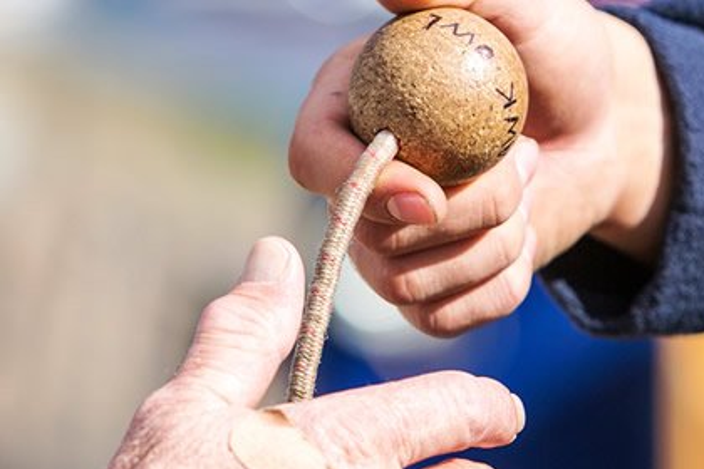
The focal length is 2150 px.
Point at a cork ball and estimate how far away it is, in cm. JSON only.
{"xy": [441, 92], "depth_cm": 62.5}
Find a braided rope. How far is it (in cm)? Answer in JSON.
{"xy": [336, 262], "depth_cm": 59.8}
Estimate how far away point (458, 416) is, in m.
0.607
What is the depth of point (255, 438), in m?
0.577
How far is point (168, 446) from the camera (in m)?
0.576
